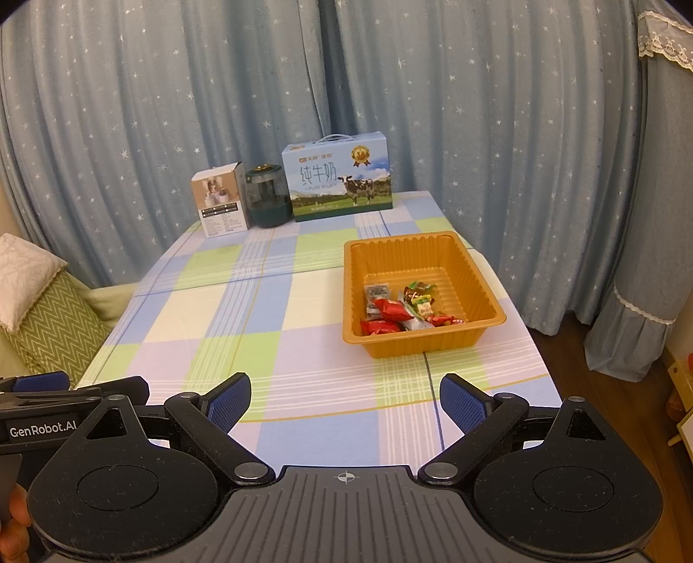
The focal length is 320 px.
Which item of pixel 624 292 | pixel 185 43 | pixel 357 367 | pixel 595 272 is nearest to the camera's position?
pixel 357 367

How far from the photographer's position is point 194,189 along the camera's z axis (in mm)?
807

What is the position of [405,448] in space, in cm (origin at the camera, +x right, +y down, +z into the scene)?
(6.8, 16.9, 33.9)

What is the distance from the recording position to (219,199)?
834mm

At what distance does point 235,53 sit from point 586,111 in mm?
1216

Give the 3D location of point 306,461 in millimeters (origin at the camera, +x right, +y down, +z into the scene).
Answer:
(-45, 187, 342)

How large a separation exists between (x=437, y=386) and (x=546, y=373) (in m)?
0.16

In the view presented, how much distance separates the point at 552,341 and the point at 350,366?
53.28 inches

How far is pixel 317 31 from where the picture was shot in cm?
70.1

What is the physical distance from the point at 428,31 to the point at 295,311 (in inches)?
36.09

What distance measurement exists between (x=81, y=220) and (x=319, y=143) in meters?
1.10

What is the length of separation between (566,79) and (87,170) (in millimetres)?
1875

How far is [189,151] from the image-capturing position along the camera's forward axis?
941 millimetres

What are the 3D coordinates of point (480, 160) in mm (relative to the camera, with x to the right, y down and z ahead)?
(459, -475, 962)

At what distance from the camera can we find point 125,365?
502 millimetres

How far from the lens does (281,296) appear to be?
61.6 cm

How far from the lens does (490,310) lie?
41.7cm

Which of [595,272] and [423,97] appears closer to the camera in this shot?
[423,97]

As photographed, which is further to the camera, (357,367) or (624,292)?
(624,292)

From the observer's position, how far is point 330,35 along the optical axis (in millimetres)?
738

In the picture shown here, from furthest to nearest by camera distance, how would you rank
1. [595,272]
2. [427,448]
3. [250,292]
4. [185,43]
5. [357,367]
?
[595,272]
[185,43]
[250,292]
[357,367]
[427,448]

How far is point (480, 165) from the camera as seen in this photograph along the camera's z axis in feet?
3.20

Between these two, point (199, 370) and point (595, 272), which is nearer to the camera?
point (199, 370)
